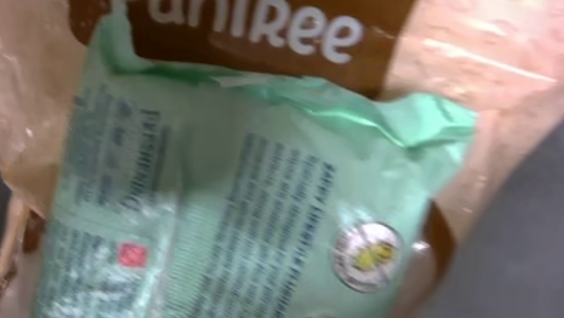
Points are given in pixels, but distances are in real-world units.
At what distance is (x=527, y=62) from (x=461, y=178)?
2.5cm

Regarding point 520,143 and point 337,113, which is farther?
point 520,143

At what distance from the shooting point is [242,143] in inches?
3.36

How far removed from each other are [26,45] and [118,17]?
2.3cm

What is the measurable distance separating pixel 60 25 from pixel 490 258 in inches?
4.90

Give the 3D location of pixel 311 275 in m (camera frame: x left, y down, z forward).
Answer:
(-0.005, 0.021, 0.085)

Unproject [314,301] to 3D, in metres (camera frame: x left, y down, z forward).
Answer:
(-0.006, 0.026, 0.085)

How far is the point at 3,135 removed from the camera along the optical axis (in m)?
0.102

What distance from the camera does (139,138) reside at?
0.287 ft

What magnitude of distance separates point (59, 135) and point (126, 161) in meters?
0.025

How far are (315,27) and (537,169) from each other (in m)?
0.072

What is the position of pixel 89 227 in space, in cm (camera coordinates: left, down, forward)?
(3.9, 1.4, 9.0)

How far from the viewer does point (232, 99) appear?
0.086 metres

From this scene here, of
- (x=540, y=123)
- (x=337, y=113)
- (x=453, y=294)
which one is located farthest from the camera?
(x=453, y=294)

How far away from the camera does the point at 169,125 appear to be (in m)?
0.087

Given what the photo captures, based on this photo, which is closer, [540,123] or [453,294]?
[540,123]

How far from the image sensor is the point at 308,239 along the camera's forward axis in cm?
8.4

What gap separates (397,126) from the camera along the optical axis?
87 millimetres

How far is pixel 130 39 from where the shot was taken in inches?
3.78

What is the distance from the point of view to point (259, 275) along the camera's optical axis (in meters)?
0.087

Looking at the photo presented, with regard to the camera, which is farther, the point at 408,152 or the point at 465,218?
the point at 465,218

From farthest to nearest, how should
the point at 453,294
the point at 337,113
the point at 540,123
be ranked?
the point at 453,294 > the point at 540,123 > the point at 337,113

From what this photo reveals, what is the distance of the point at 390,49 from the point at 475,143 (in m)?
0.027
